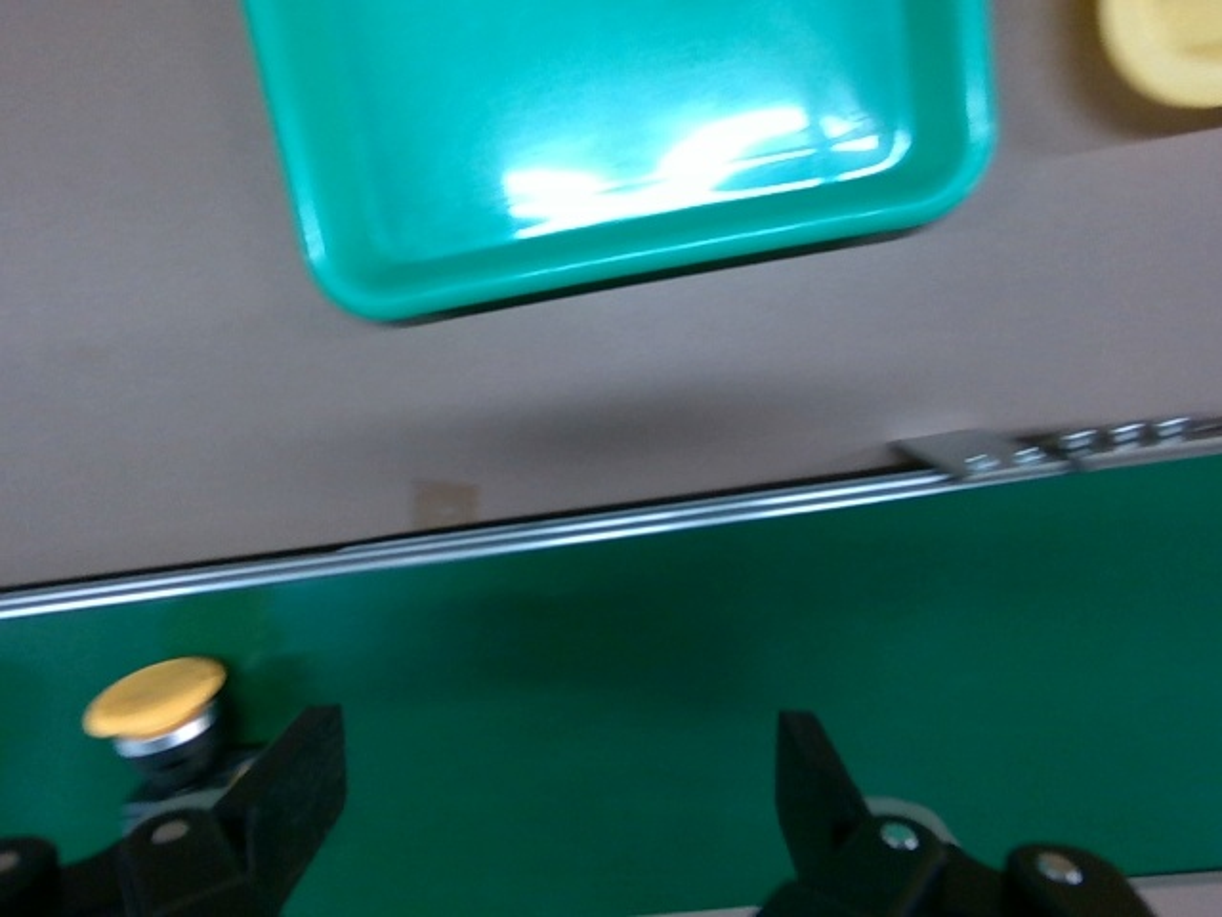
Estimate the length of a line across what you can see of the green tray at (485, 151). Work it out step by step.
True span ≈ 25.2 cm
Edges: (283, 159), (986, 159)
Span in pixels = 986 - 283 = 703 px
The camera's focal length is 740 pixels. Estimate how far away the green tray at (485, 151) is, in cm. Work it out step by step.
Depth = focal length · true span / span in pixels = 740 · 25.2 / 703 = 26.5 cm
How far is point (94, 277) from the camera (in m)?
0.309
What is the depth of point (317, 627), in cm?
25.8
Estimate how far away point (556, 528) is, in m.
0.260
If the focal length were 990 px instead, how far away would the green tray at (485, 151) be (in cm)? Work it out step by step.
Depth = focal length · true span / span in pixels = 990 · 25.2 / 703 = 35.5 cm
